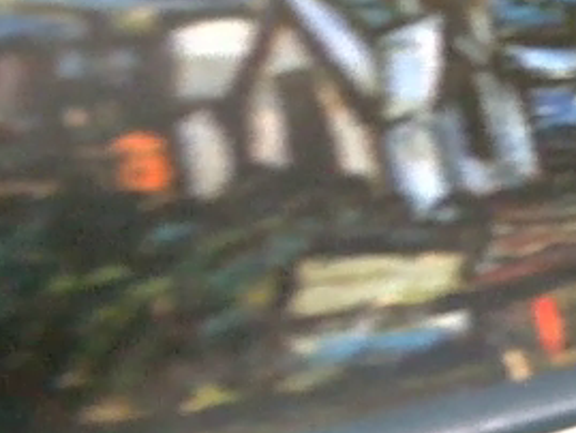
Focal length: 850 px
What depth does the camera see the painted box near (356,88) at in cm? Roughly 3.8 cm.
For the log: distance between the painted box near (356,88) and the surface at (512,307) in cm? I get 1.2 cm.
how about the surface at (474,127), is it farther than 2 cm from the camera
Write 1 for yes and 0 for no. 1
Could you estimate how far the surface at (384,138) is from the camera in cm? Roughly 3.7 cm from the viewpoint.
